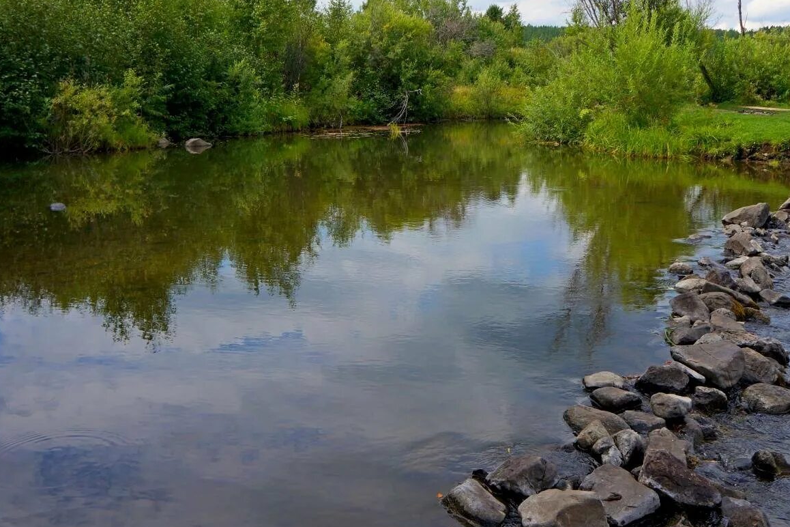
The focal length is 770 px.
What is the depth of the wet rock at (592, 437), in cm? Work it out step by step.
Edge pixels: (576, 447), (604, 425)
Real size ≈ 32.3 cm
Apparent size = √((604 - 576)² + (447 - 425)²) = 36 px
Distance from the camera = focal length · real size / apparent size = 770 · 32.3 / 36 = 690.9 cm
